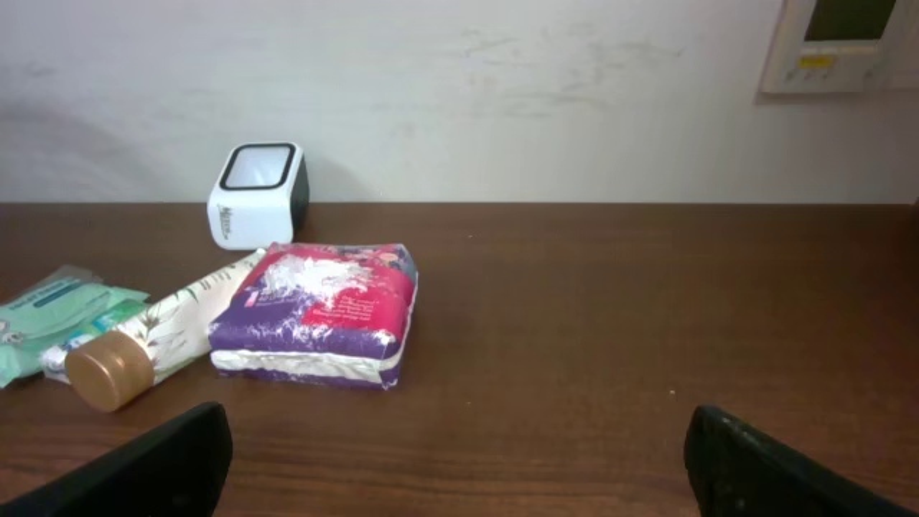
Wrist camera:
Operator: Can you tell how far the teal tissue packet at (x=39, y=318) is from the camera? Give it in metres.
Robot: 0.339 m.
Operator: The teal tissue packet at (x=39, y=318) is on the left or the right of the end effector?
Robot: Left.
